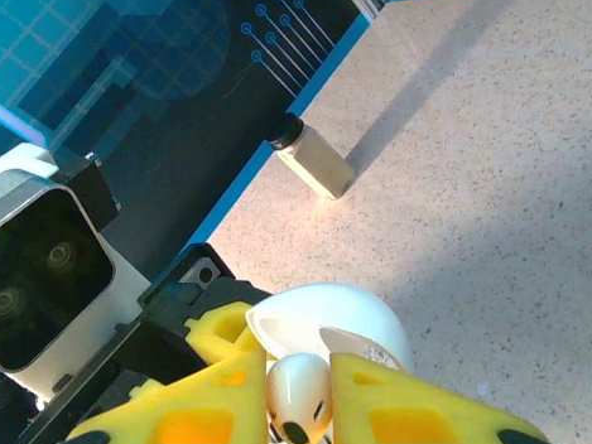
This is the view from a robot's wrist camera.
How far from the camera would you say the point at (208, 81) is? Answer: 0.720 m.
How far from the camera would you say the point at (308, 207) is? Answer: 0.594 m.
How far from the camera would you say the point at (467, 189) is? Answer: 0.448 m.
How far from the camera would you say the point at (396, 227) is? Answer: 0.482 m.
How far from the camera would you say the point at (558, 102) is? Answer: 0.434 m.
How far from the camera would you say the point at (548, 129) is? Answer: 0.426 m.
